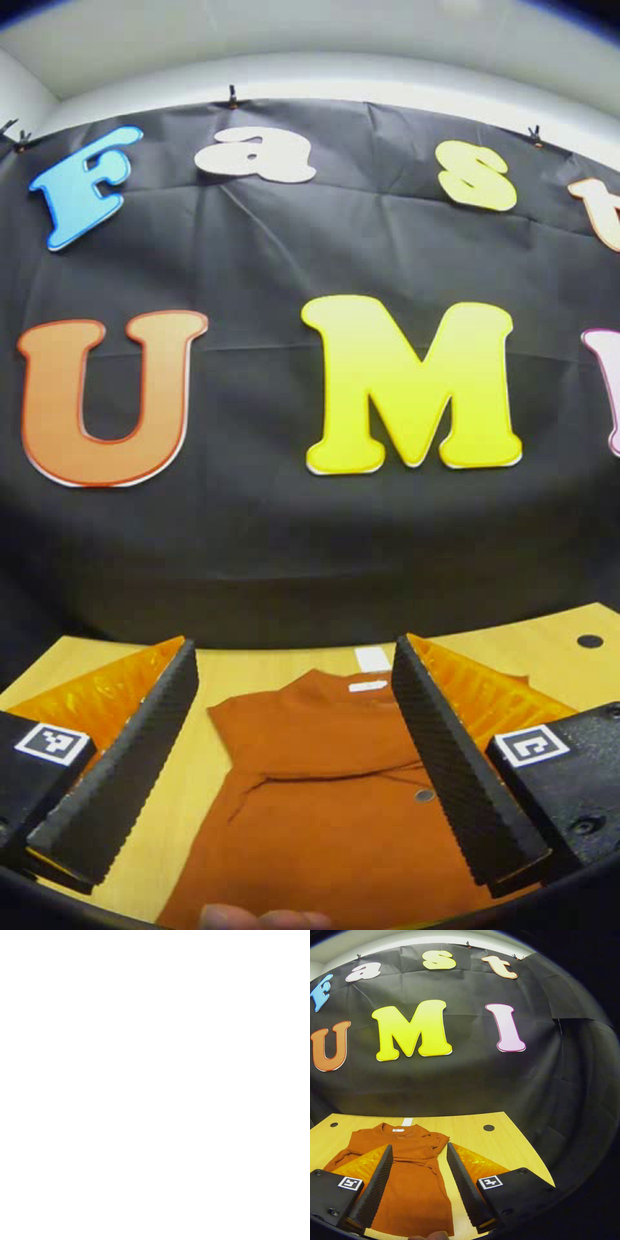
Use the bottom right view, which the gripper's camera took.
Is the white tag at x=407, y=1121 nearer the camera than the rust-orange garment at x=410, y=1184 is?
no

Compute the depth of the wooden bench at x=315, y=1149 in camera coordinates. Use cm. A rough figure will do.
about 27 cm

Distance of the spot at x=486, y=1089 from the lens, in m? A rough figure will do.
about 0.74 m

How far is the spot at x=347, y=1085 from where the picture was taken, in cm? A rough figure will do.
about 55 cm

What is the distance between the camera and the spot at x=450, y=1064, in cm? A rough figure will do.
about 64 cm

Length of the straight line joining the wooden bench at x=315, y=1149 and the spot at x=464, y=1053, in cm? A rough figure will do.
about 89 cm

